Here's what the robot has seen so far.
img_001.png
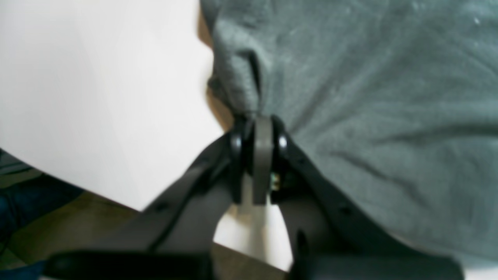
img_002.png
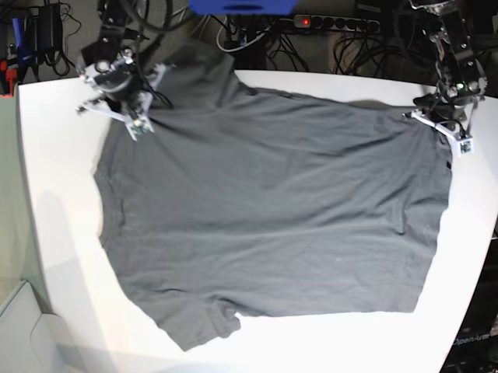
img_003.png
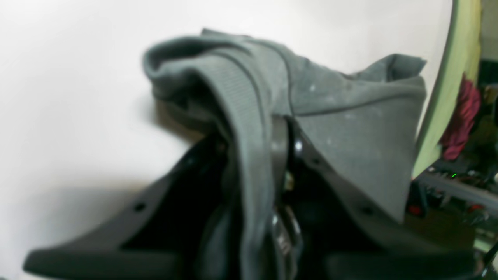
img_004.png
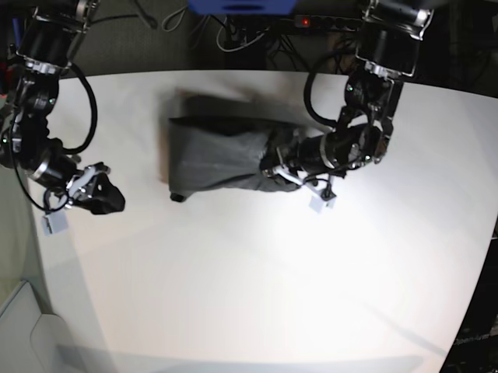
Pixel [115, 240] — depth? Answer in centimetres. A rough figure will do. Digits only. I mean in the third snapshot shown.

5

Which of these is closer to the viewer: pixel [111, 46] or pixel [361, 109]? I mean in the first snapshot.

pixel [111, 46]

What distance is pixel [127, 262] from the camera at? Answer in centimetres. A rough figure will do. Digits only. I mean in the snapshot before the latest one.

4

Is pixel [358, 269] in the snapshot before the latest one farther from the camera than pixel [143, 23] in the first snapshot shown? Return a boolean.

false

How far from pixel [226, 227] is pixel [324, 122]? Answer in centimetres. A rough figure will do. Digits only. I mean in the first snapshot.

9

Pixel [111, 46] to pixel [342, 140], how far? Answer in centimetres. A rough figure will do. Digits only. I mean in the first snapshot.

14

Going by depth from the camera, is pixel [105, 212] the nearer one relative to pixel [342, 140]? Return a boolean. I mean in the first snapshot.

false

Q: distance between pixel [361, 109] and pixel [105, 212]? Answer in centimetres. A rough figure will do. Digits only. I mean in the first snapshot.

106

